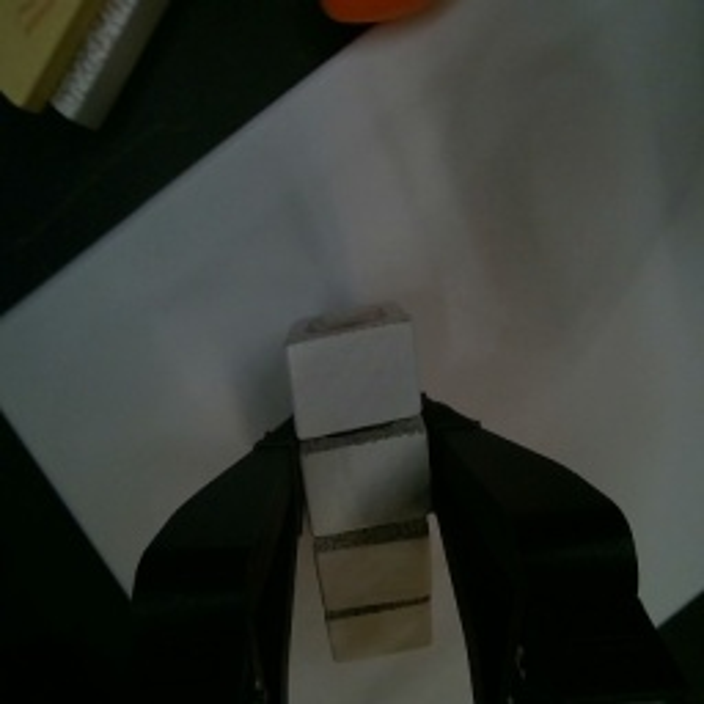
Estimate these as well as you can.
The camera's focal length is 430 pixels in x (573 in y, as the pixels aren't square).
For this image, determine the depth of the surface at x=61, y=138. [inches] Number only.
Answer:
5.5
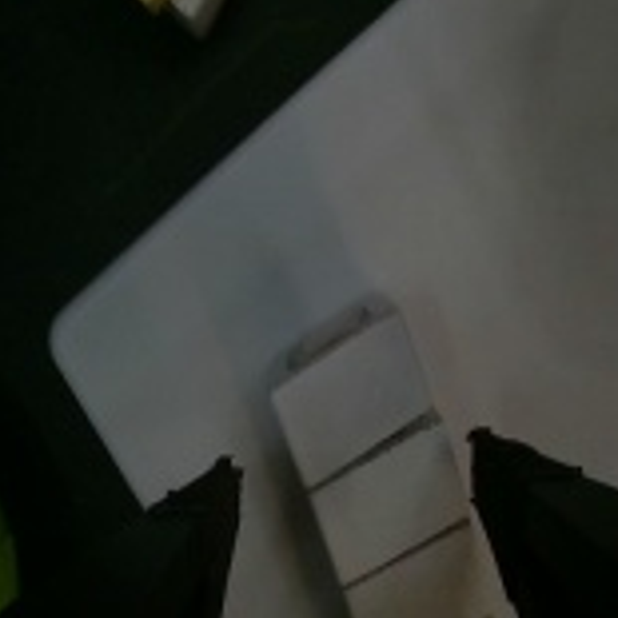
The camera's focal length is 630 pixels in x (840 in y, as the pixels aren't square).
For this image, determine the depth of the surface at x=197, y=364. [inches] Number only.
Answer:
7.2
